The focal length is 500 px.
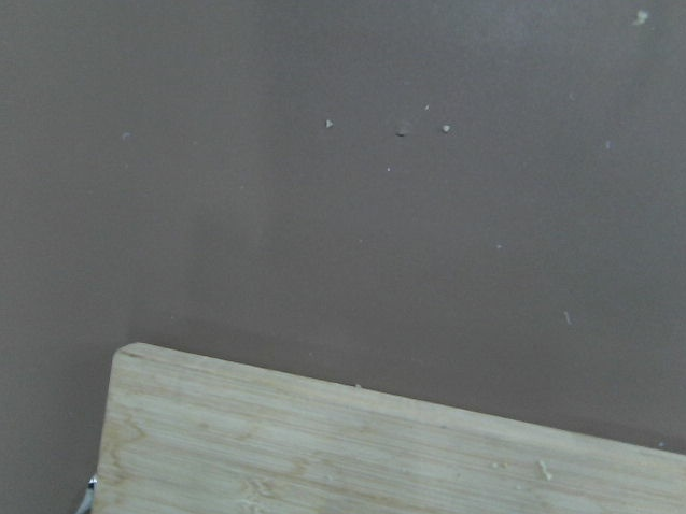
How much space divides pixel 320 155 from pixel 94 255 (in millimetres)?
118

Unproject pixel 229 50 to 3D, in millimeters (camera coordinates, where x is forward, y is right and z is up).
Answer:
(226, -51, 94)

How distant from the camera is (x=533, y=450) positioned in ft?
0.656

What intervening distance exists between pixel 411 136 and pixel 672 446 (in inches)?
6.75

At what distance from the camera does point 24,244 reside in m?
0.242

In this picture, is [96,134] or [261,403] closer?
[261,403]

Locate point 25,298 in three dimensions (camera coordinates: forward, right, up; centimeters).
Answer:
(24.3, -15.5, -2.0)

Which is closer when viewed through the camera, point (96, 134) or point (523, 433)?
point (523, 433)

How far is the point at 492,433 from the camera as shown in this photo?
0.202m

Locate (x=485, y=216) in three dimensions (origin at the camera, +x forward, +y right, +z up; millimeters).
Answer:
(215, 61, 17)

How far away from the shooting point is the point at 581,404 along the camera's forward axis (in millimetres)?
212

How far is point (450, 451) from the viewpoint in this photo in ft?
0.668

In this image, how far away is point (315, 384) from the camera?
0.215 metres

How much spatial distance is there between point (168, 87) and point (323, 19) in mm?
77

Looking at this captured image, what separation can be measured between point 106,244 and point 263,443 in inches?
4.66

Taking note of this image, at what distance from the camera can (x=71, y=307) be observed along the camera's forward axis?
0.240 m

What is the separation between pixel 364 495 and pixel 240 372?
73 millimetres

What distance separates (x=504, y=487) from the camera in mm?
201

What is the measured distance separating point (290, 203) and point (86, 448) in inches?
6.09

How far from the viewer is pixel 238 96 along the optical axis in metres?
0.226
